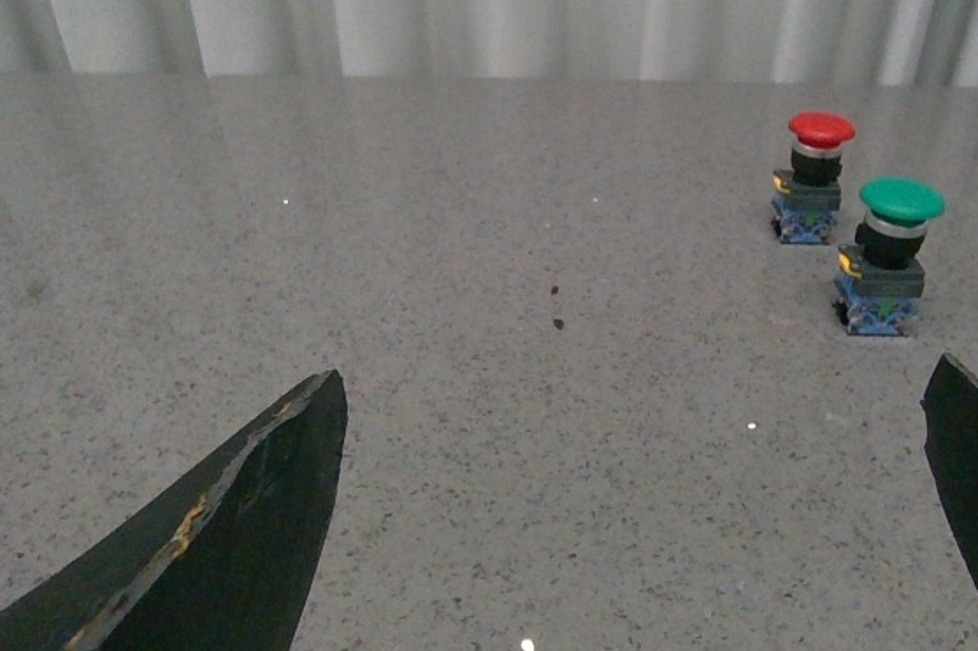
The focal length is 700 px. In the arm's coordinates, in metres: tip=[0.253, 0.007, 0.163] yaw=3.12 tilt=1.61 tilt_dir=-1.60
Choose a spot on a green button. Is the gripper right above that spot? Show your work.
Green button: pixel (905, 202)
Spot straight below the gripper: below the picture
Gap right in the picture: about 0.154 m
Gap up in the picture: about 0.214 m
Picture right, in the arm's axes = (cos(yaw), sin(yaw)) = (cos(3.12), sin(3.12)) = (-1.000, 0.022)
Picture up, in the arm's axes = (-sin(yaw), cos(yaw)) = (-0.022, -1.000)
Move = gap right * picture right + gap up * picture up = 0.154 * (-1.000, 0.022) + 0.214 * (-0.022, -1.000) = (-0.159, -0.211) m
New position = tip + move = (0.253, 0.007) + (-0.159, -0.211) = (0.094, -0.204) m
Distance to move = sqrt((-0.159)^2 + (-0.211)^2) = 0.264 m
Lined up (within 0.02 m)? 0.264 >= 0.02, so no
